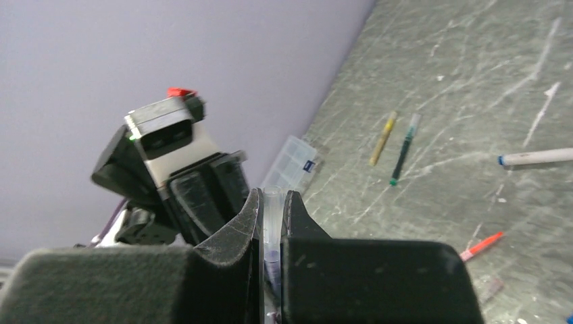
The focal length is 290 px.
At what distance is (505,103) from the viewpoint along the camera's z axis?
0.431m

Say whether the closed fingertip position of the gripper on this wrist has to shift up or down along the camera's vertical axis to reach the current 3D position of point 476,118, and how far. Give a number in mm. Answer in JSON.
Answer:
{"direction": "up", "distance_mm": 85}

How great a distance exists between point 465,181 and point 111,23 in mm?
698

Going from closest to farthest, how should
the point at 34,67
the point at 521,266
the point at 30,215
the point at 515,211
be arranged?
the point at 521,266 → the point at 515,211 → the point at 34,67 → the point at 30,215

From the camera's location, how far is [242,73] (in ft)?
2.358

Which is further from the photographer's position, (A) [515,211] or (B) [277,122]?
(B) [277,122]

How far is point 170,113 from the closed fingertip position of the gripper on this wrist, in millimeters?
122

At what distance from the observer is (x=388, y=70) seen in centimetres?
66.1

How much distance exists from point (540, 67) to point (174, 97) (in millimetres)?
490

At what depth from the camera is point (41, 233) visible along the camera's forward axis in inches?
23.82

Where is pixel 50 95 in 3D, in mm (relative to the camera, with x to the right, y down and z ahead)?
(-463, -125, 557)

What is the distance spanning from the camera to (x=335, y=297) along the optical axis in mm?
31

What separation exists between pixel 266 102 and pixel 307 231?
703mm

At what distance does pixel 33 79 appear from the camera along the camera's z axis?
54.0cm

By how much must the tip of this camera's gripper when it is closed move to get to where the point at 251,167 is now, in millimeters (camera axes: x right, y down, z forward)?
(-104, -1, 645)

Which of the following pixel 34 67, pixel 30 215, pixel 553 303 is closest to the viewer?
pixel 553 303

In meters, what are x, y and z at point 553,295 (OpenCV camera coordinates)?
(0.280, 0.145, 0.311)

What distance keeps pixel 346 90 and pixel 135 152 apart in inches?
22.87

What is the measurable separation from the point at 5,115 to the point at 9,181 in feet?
0.422

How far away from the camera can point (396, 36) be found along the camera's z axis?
686mm

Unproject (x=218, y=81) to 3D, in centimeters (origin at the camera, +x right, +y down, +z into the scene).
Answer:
(-17.4, -18.9, 69.7)

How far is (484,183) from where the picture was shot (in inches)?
16.04

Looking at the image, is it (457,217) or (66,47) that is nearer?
(457,217)

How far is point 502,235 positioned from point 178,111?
0.403 m

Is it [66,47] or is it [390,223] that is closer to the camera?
[390,223]

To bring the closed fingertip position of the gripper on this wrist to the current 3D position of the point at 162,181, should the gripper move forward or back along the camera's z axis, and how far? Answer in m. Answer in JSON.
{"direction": "forward", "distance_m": 0.092}

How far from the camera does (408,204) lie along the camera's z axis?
48.6cm
